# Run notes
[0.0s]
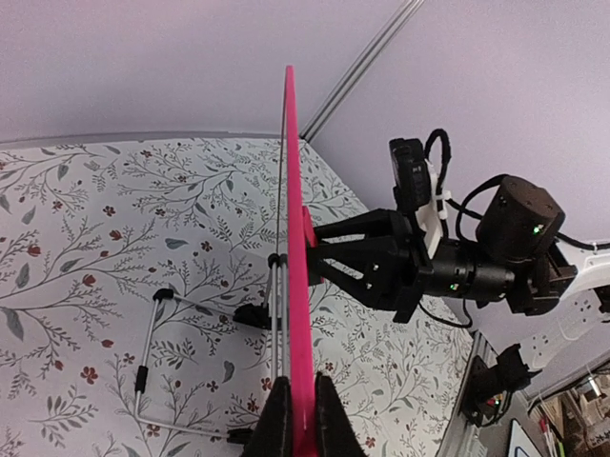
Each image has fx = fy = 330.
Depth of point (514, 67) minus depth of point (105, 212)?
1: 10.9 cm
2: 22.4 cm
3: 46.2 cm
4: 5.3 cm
2
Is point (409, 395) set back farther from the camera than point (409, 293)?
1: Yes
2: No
1
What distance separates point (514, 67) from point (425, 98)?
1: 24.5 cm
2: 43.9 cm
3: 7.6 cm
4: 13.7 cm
1
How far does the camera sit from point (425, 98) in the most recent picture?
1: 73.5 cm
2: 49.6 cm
1
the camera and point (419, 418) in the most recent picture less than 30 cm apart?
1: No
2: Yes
1
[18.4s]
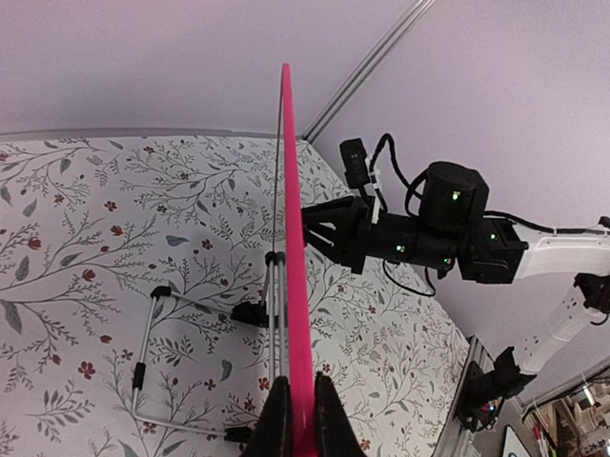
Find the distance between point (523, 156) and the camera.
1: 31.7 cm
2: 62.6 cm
2
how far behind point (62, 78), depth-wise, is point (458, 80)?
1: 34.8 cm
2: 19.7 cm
1
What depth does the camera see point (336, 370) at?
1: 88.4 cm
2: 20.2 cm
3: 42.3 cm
3
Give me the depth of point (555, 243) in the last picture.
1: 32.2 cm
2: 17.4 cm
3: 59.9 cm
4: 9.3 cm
1
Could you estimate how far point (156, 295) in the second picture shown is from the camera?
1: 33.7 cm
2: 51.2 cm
1
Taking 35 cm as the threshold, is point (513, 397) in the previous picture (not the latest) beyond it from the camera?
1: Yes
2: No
1
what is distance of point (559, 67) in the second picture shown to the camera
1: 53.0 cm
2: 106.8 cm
1
